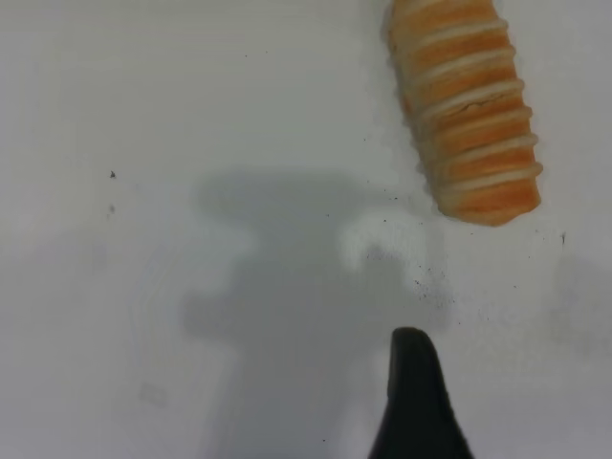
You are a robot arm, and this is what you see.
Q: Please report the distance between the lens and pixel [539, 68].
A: Roughly 0.357 m.
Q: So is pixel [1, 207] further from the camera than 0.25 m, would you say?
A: Yes.
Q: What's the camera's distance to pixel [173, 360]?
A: Roughly 0.353 m.
